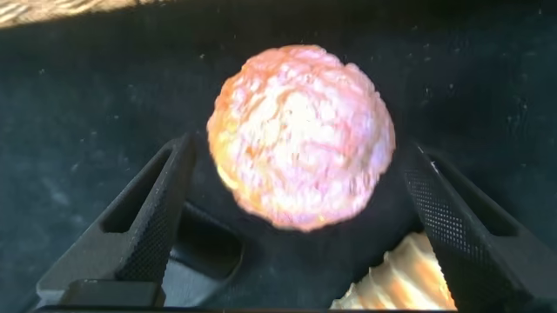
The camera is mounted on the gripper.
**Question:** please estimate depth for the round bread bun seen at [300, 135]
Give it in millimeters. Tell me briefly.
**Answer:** The distance between the lens and the round bread bun seen at [300, 135] is 86 millimeters.

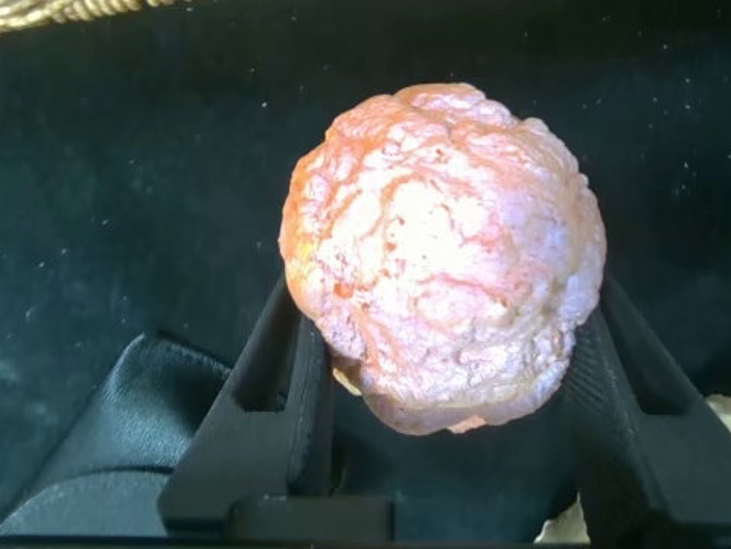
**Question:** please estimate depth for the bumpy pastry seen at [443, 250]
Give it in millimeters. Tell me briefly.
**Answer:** The distance between the lens and the bumpy pastry seen at [443, 250] is 75 millimeters.

